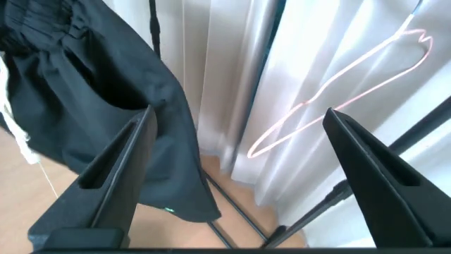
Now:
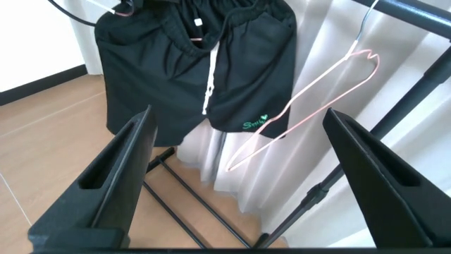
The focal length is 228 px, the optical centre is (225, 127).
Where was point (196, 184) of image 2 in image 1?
[214, 171]
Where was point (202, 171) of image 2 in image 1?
[222, 158]
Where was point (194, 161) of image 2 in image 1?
[212, 148]
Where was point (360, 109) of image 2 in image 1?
[399, 100]
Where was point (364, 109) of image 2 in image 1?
[404, 100]
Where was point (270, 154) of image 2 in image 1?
[293, 144]
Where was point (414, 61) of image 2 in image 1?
out of view
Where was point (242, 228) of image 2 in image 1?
[258, 218]
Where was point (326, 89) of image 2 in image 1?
[361, 77]
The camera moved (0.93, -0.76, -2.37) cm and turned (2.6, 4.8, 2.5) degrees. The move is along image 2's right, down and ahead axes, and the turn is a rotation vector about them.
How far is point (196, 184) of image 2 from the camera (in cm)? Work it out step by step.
Same point in image 1: (214, 171)
Lens distortion: small
Corrected for the turn = (214, 171) rotated by (-2.6, -4.8, -2.5) degrees = (197, 183)
Shift in x = 197 - 196 = 1 px, too small to triangulate
Depth ≈ 131.0 cm
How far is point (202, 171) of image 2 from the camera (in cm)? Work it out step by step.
Same point in image 1: (222, 158)
Lens distortion: small
Corrected for the turn = (222, 158) rotated by (-2.6, -4.8, -2.5) degrees = (204, 169)
Shift in x = 204 - 202 = 2 px, too small to triangulate
Depth ≈ 129.1 cm
